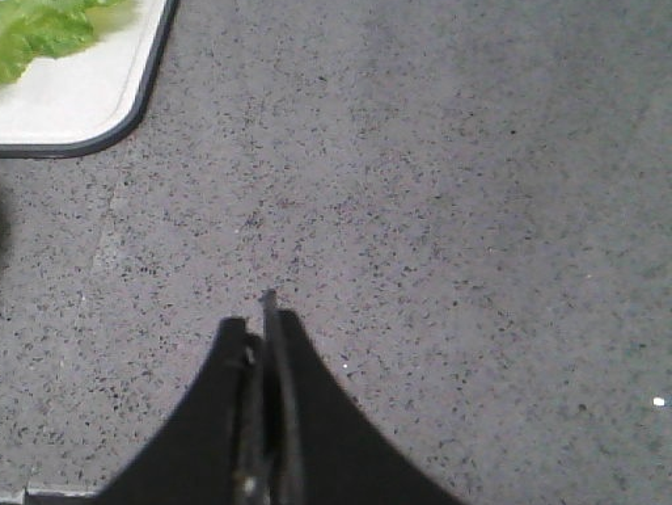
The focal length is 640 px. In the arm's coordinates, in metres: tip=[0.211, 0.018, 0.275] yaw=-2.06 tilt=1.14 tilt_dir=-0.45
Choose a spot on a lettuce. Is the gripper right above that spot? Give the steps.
Lettuce: pixel (38, 22)
Where the gripper would land: below the image
Error right in the image ≈ -0.170 m
Error up in the image ≈ 0.359 m
Image right, in the arm's axes = (cos(yaw), sin(yaw)) = (cos(-2.06), sin(-2.06)) = (-0.470, -0.883)
Image up, in the arm's axes = (-sin(yaw), cos(yaw)) = (0.883, -0.470)
Move = error right × image right + error up × image up = -0.170 × (-0.470, -0.883) + 0.359 × (0.883, -0.470) = (0.397, -0.019) m
Goal = tip + move = (0.211, 0.018) + (0.397, -0.019) = (0.608, -0.001) m
Distance to move = √(0.397² + (-0.019)²) = 0.397 m
Lined up (within 0.02 m)? 0.397 ≥ 0.02, so no
